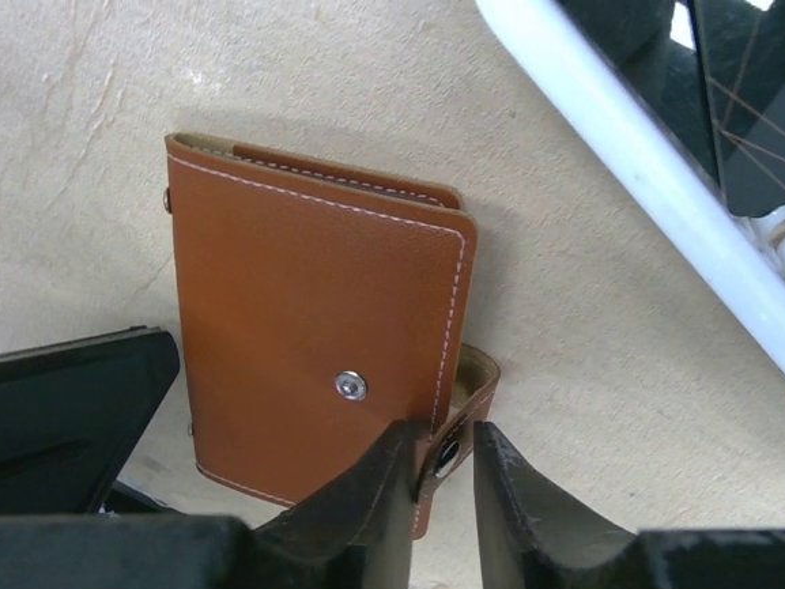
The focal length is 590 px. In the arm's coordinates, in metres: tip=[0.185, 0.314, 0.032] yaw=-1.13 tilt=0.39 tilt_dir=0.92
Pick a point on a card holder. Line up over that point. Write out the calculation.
Card holder: at (299, 327)
Spot straight below the gripper: (448, 426)
Error right in the image ≈ -0.039 m
Error up in the image ≈ 0.024 m
Image right, in the arm's axes = (cos(yaw), sin(yaw)) = (cos(-1.13), sin(-1.13)) = (0.427, -0.904)
Image up, in the arm's axes = (-sin(yaw), cos(yaw)) = (0.904, 0.427)
Move = error right × image right + error up × image up = -0.039 × (0.427, -0.904) + 0.024 × (0.904, 0.427) = (0.005, 0.046) m
Goal = tip + move = (0.185, 0.314) + (0.005, 0.046) = (0.190, 0.360) m
Length of the move = √(0.005² + 0.046²) = 0.046 m
Lined up before moving (within 0.02 m)? 0.046 ≥ 0.02, so no
